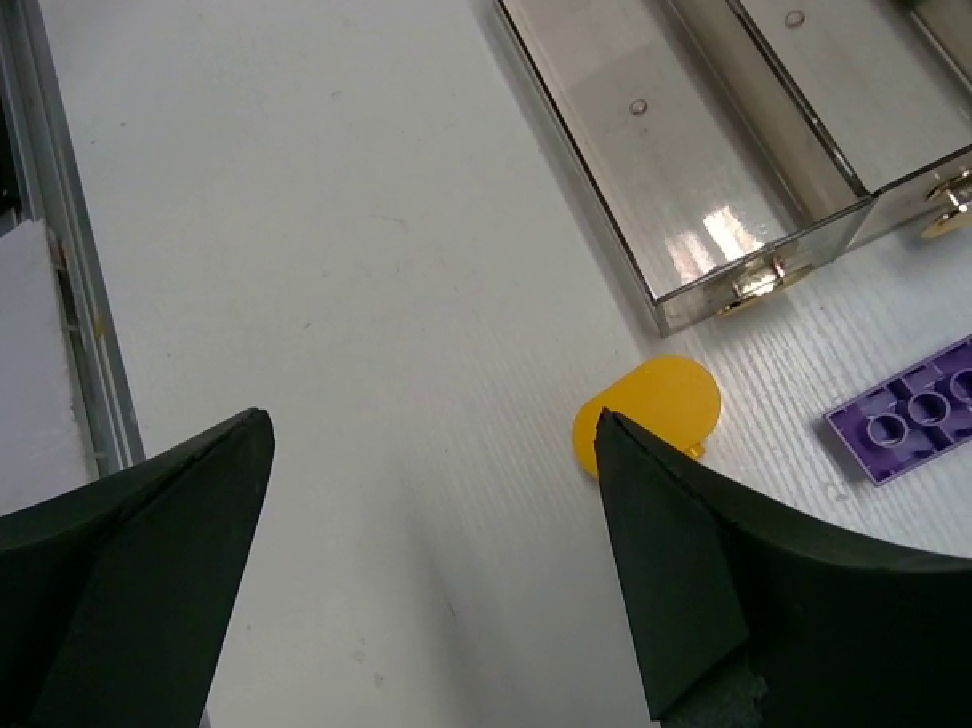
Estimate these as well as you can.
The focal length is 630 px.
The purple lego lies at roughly 23cm from the camera.
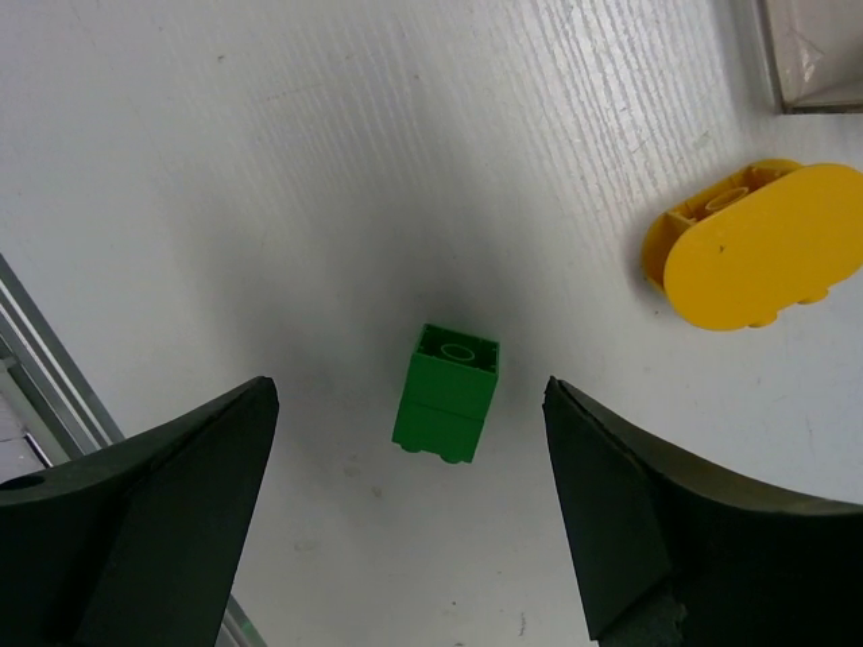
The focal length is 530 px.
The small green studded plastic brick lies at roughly 19cm from the camera.
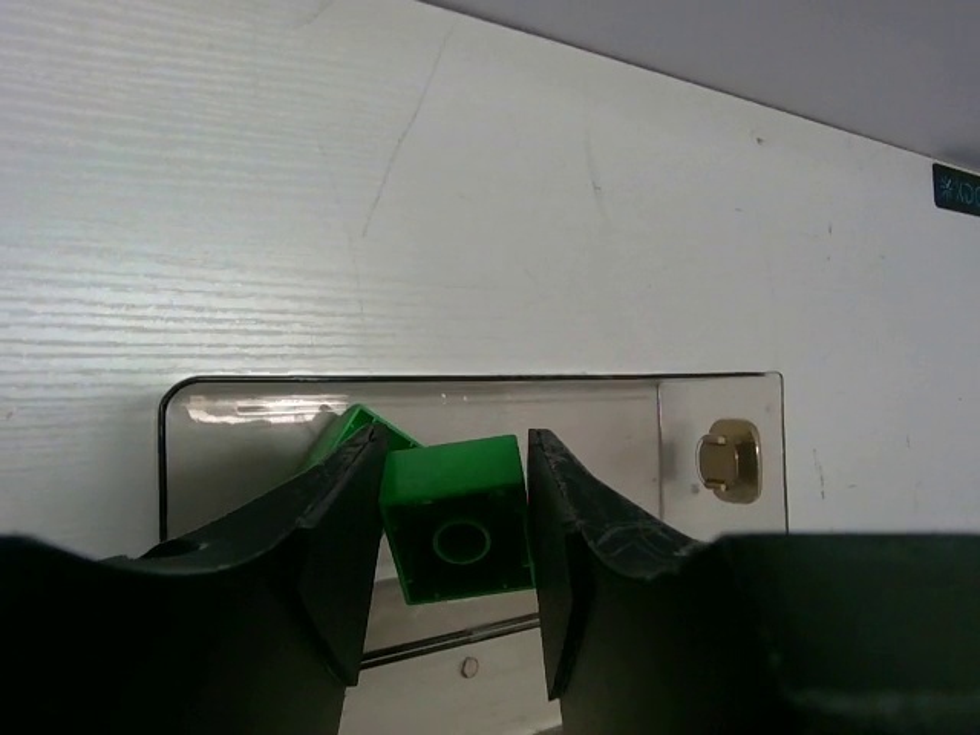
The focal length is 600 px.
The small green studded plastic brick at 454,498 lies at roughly 13cm from the camera.
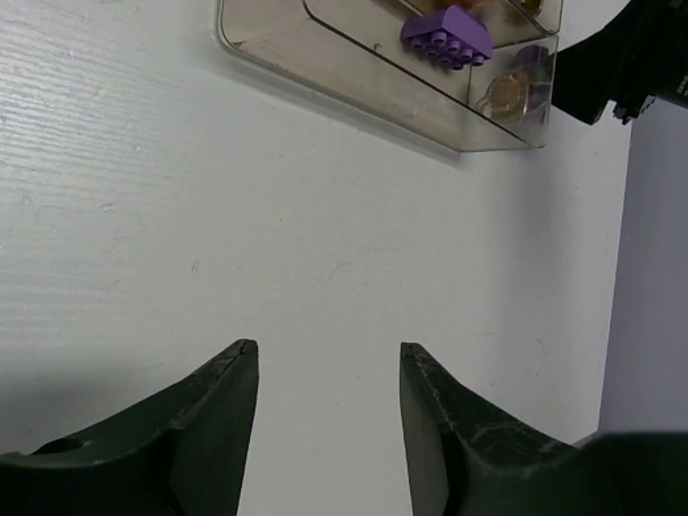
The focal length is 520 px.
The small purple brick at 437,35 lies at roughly 33cm from the camera.
